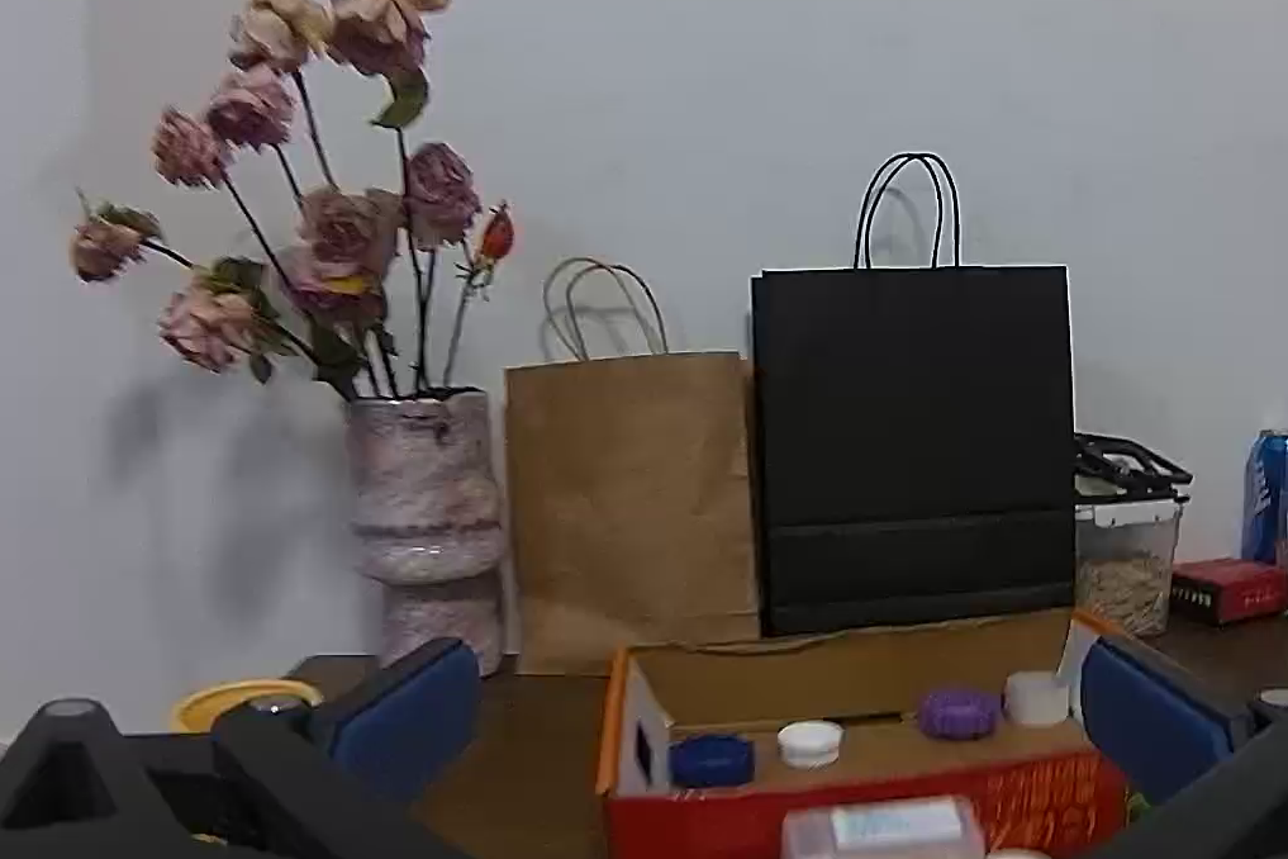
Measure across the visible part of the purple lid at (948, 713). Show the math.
Real size ≈ 5.4 cm
Edges: (917, 713), (997, 713)
Size in pixels = 997 − 917 = 80 px
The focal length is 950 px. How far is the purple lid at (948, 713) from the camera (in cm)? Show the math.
Distance from the camera = focal length × real size / size in pixels = 950 × 5.4 / 80 = 64.1 cm
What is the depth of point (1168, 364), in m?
0.869
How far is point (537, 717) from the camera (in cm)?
66.6
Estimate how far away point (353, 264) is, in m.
0.602
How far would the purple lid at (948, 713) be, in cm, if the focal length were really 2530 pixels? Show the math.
Distance from the camera = focal length × real size / size in pixels = 2530 × 5.4 / 80 = 170.8 cm
